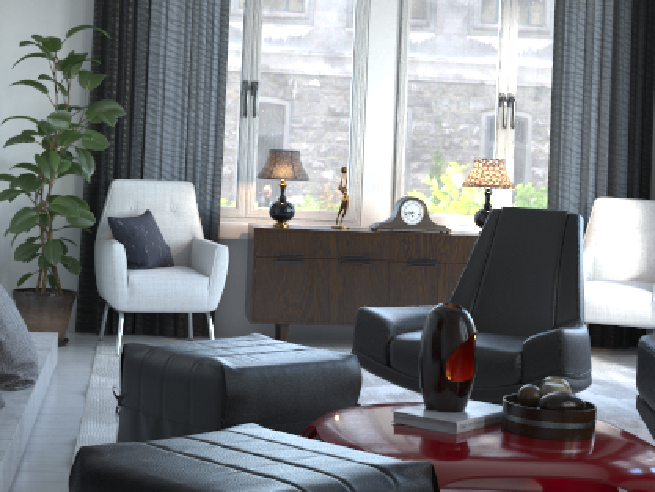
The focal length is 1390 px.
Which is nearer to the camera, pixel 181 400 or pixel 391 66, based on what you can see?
pixel 181 400

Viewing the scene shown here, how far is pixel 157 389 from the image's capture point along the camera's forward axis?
431 cm

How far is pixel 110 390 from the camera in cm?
563

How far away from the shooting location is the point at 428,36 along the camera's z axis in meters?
7.60

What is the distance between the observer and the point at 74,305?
7423 millimetres

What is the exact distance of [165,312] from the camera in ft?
22.0

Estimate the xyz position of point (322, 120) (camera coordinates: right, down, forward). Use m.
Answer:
(-0.03, -0.69, 7.55)

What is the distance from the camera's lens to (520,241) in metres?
5.44

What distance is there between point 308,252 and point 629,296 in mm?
1603

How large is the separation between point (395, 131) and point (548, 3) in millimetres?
1121

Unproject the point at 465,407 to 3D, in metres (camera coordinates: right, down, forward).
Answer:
(0.37, 0.43, 3.80)

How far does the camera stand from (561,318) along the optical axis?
525 centimetres

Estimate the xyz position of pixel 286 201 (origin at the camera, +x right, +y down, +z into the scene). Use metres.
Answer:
(-0.21, -0.23, 7.15)

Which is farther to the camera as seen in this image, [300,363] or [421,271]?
[421,271]

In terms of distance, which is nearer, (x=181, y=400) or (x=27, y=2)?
(x=181, y=400)

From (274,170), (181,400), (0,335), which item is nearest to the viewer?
(181,400)

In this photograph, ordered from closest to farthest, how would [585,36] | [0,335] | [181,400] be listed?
[181,400], [0,335], [585,36]

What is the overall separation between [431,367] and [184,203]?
3.67m

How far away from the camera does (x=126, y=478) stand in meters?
2.79

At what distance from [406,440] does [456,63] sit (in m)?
4.40

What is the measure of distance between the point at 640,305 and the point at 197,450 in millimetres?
4389

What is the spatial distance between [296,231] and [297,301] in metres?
0.35

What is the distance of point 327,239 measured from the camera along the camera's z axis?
708 cm
